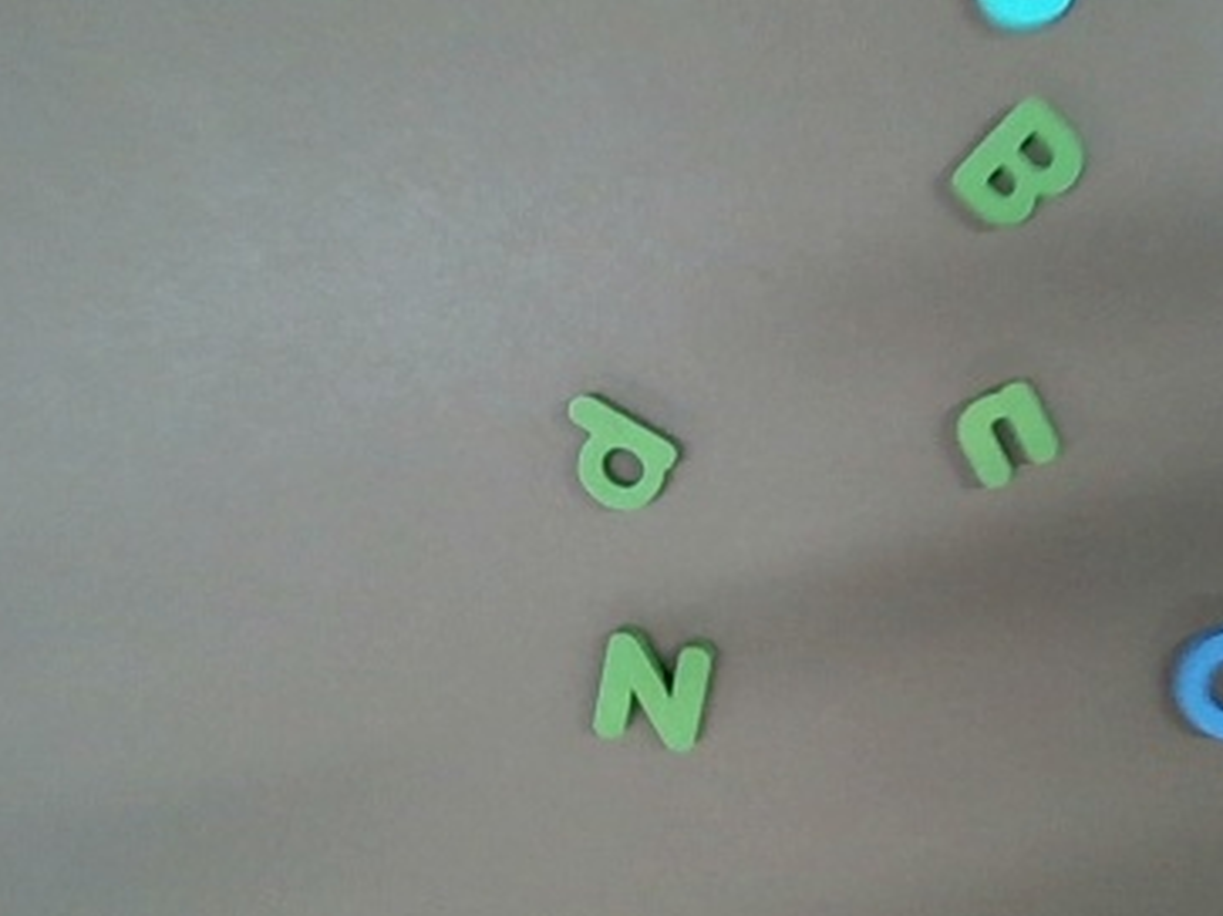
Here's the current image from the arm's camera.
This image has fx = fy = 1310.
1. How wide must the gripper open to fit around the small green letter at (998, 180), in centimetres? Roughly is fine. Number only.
2
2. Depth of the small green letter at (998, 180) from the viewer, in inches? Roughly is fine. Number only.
14
